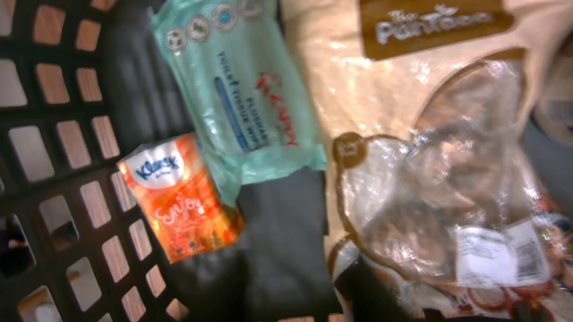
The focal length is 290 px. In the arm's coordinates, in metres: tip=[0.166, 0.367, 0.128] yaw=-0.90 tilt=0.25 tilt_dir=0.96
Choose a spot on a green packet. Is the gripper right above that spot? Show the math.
Green packet: pixel (221, 44)
Where the gripper would land: (297, 178)
Offset right in the image ~ -0.041 m
Offset up in the image ~ 0.081 m
Image right, in the arm's axes = (cos(yaw), sin(yaw)) = (cos(-0.90), sin(-0.90)) = (0.622, -0.783)
Image up, in the arm's axes = (-sin(yaw), cos(yaw)) = (0.783, 0.622)
Move = offset right * image right + offset up * image up = -0.041 * (0.622, -0.783) + 0.081 * (0.783, 0.622) = (0.038, 0.082) m
Goal = tip + move = (0.166, 0.367) + (0.038, 0.082) = (0.204, 0.449) m
Length of the move = sqrt(0.038**2 + 0.082**2) = 0.090 m
Lined up (within 0.02 m)? 0.090 >= 0.02, so no
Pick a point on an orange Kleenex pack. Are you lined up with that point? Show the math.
Orange Kleenex pack: pixel (198, 226)
Where the gripper would land: (297, 178)
Offset right in the image ~ -0.061 m
Offset up in the image ~ -0.027 m
Image right, in the arm's axes = (cos(yaw), sin(yaw)) = (cos(-0.90), sin(-0.90)) = (0.622, -0.783)
Image up, in the arm's axes = (-sin(yaw), cos(yaw)) = (0.783, 0.622)
Move = offset right * image right + offset up * image up = -0.061 * (0.622, -0.783) + (-0.027) * (0.783, 0.622) = (-0.059, 0.031) m
Goal = tip + move = (0.166, 0.367) + (-0.059, 0.031) = (0.107, 0.398) m
Length of the move = sqrt((-0.059)**2 + 0.031**2) = 0.067 m
Lined up (within 0.02 m)? 0.067 >= 0.02, so no
